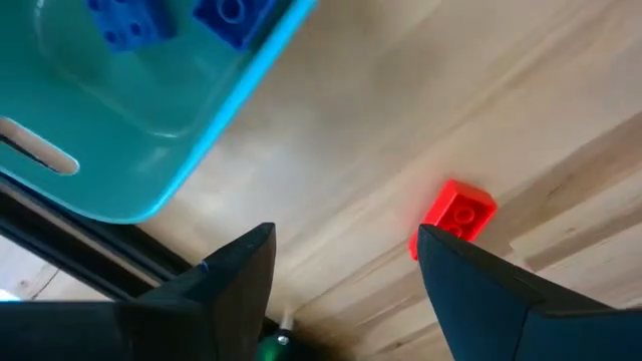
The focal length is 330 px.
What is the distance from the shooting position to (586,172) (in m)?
0.226

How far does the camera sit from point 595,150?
0.218 metres

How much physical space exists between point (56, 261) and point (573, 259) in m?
0.444

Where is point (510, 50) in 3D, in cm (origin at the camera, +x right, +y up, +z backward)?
(11.1, 7.9, -19.1)

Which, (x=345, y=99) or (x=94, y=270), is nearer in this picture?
(x=345, y=99)

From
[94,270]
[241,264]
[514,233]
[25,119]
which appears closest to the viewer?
[241,264]

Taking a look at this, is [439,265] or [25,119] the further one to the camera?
[25,119]

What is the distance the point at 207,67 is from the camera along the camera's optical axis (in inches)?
8.06

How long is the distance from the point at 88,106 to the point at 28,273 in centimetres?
21.0

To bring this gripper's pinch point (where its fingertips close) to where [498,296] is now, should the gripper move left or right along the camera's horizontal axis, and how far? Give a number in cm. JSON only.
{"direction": "right", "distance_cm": 2.7}

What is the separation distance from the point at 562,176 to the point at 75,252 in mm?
396

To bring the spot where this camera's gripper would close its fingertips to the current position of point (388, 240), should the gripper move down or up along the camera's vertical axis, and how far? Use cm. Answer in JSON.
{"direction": "down", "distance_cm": 2.8}

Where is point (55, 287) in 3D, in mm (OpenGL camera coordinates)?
(-265, -103, -318)

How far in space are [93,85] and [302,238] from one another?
0.185 meters

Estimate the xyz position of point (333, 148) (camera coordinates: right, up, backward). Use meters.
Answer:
(0.007, 0.024, -0.230)

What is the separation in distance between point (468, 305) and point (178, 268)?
0.269 meters

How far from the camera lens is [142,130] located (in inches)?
8.93

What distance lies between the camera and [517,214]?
0.247m

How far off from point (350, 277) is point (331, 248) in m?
0.038

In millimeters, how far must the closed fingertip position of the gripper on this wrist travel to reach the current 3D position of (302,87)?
131

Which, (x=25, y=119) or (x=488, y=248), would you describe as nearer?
(x=25, y=119)

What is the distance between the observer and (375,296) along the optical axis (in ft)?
0.987

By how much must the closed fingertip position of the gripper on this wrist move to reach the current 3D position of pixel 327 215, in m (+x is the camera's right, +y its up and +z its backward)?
(-0.007, -0.006, -0.149)

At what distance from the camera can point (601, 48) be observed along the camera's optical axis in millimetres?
187

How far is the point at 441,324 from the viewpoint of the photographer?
0.298 ft

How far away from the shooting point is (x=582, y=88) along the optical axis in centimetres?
19.9

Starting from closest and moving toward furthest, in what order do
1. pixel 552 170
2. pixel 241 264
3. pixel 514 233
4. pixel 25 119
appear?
1. pixel 241 264
2. pixel 25 119
3. pixel 552 170
4. pixel 514 233
